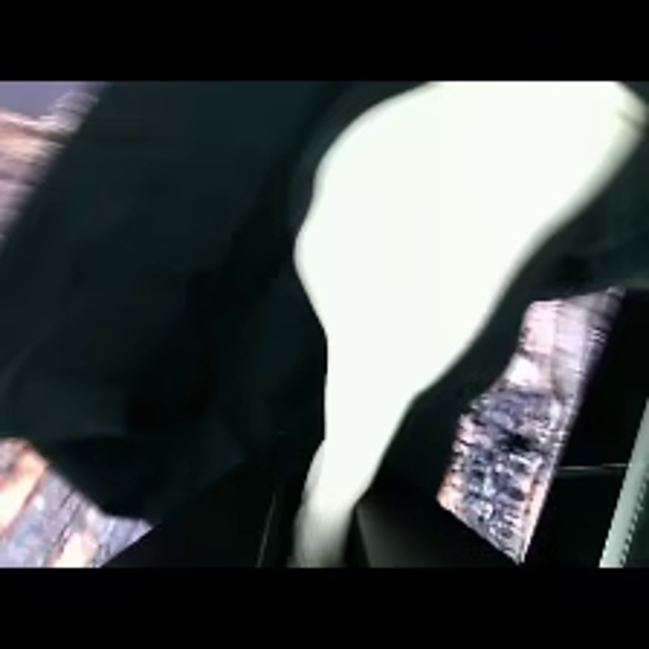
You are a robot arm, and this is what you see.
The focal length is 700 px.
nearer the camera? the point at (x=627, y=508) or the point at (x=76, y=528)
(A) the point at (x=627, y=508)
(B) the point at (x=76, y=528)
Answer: (B) the point at (x=76, y=528)
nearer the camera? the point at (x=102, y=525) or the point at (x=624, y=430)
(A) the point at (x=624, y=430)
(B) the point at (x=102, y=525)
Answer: (B) the point at (x=102, y=525)
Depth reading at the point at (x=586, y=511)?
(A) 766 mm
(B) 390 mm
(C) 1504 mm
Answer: (B) 390 mm
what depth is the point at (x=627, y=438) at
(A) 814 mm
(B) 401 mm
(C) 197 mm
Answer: (B) 401 mm
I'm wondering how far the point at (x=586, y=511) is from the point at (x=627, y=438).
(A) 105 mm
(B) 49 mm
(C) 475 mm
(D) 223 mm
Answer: (B) 49 mm
